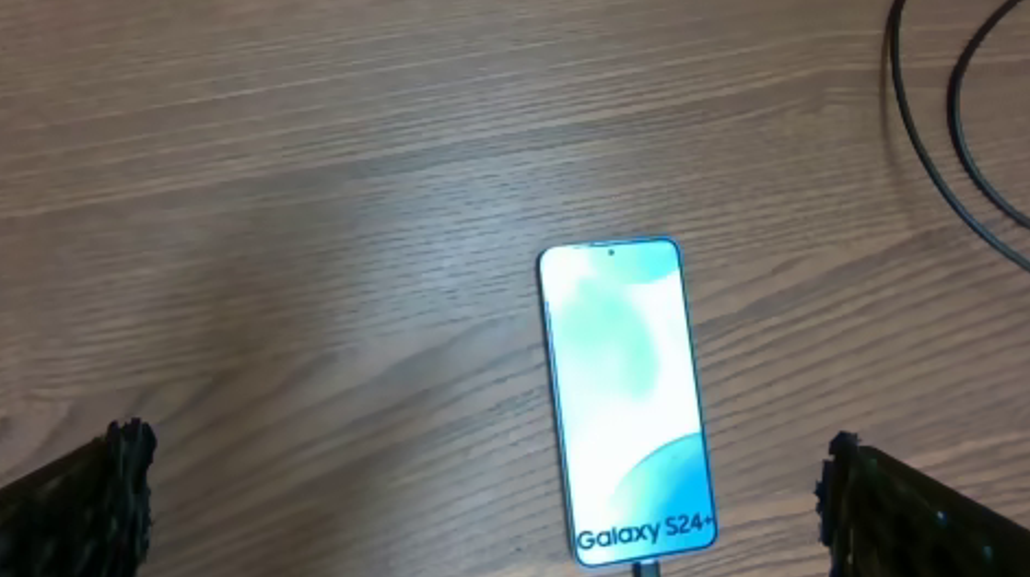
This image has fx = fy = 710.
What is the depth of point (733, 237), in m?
0.387
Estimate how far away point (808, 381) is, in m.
0.382
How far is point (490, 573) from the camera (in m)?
0.343
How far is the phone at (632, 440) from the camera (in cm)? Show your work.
True span ≈ 15.6 cm
Edge pixels: (608, 244), (647, 558)
Span in pixels = √((647 − 608)² + (558 − 244)²) = 316 px
Distance from the camera = focal length × true span / span in pixels = 710 × 15.6 / 316 = 35.1 cm
